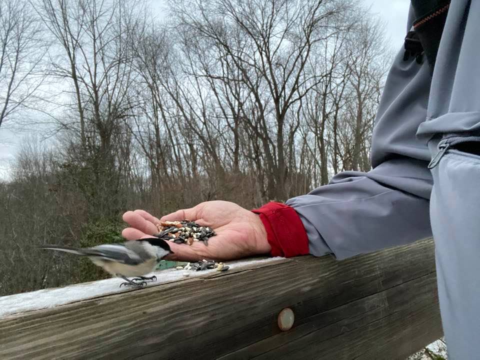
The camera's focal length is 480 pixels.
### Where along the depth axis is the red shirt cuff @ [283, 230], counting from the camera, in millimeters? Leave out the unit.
518

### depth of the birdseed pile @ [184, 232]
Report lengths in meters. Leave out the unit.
0.588

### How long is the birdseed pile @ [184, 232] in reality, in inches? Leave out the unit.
3.0

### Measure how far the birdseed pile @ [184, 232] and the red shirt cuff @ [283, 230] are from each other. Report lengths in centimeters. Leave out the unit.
13.4

